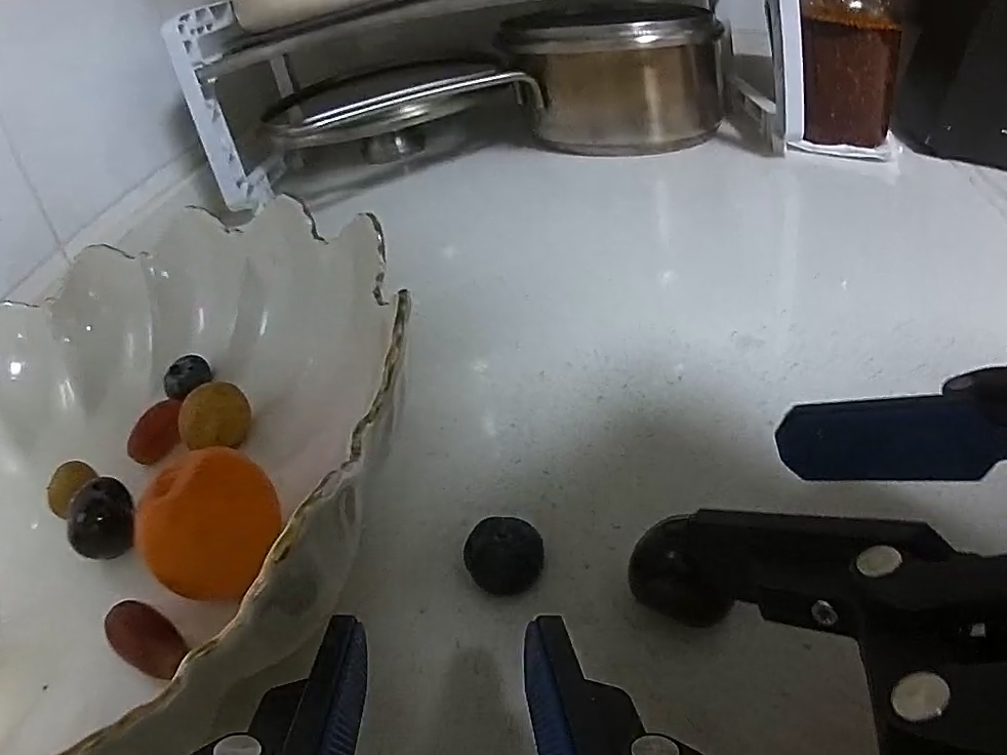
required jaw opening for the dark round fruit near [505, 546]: 2.2 centimeters
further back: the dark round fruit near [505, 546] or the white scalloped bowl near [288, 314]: The white scalloped bowl
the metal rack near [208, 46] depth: 34.8 centimeters
